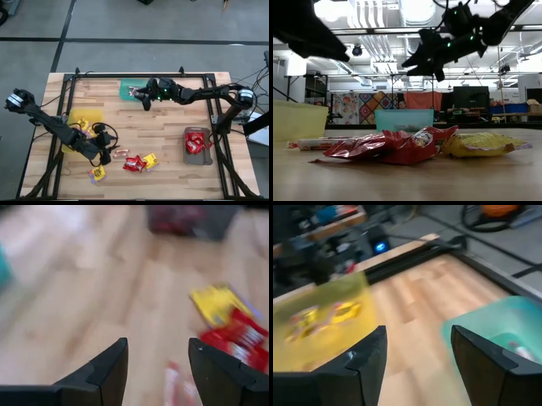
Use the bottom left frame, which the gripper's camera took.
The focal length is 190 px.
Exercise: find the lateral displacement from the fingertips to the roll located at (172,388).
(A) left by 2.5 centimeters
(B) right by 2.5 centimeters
(B)

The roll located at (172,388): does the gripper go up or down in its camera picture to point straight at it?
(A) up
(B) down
(B)

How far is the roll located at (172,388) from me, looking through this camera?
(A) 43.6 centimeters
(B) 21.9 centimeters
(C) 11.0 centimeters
(B)

